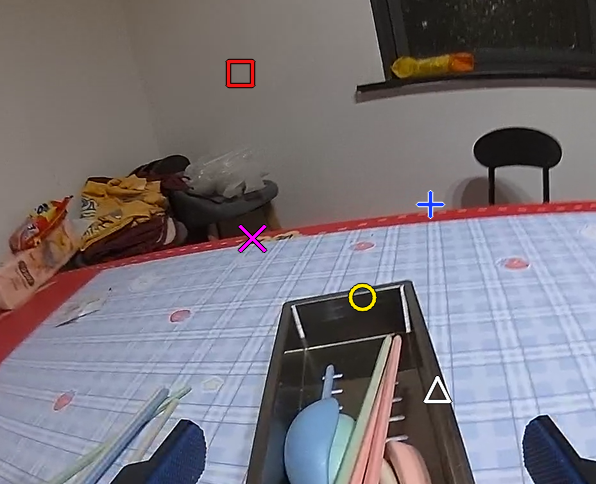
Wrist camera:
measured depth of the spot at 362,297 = 0.28 meters
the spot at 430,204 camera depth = 1.23 meters
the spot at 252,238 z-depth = 0.60 meters
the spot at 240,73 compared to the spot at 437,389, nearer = The spot at 437,389
